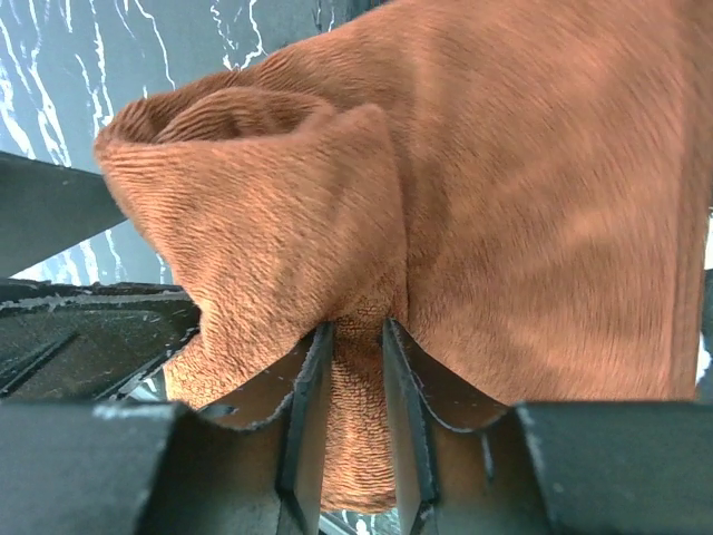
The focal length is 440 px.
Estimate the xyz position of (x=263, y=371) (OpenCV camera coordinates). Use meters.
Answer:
(-0.022, 0.022, 0.097)

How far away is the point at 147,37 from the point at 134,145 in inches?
4.42

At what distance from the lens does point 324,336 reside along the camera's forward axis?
126mm

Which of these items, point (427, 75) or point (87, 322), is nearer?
point (87, 322)

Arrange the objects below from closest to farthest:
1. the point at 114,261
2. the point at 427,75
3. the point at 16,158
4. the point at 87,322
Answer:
the point at 87,322 < the point at 427,75 < the point at 16,158 < the point at 114,261

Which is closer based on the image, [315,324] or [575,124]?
[575,124]

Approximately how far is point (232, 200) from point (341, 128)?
3.5 centimetres

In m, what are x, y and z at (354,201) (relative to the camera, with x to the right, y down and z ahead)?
(-0.002, -0.020, 0.124)

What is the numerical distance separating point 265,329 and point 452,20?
99 millimetres

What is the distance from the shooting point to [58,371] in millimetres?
101

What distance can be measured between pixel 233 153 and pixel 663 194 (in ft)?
0.349

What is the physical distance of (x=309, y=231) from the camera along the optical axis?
12.1 cm

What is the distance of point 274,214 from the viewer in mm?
118

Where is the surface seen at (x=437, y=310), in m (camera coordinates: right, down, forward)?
(0.025, 0.013, 0.144)

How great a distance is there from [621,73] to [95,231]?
0.617ft

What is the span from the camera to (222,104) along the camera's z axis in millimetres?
118

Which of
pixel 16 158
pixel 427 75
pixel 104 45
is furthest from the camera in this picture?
pixel 104 45

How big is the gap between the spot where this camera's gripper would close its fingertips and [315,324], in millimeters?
19

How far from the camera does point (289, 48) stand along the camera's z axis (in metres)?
0.133

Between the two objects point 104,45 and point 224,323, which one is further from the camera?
point 104,45

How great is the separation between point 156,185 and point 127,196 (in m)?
0.010

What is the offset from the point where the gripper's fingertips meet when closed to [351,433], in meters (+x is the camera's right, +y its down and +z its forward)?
(-0.001, 0.033, -0.006)

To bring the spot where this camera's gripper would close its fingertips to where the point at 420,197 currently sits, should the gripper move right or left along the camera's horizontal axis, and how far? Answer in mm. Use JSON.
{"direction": "right", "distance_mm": 20}

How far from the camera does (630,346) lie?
12.0cm

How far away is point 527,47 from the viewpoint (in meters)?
0.108

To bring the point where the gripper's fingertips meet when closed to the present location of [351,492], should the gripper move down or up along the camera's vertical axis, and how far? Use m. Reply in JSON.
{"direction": "down", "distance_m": 0.055}

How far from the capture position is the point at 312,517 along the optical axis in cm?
10.4
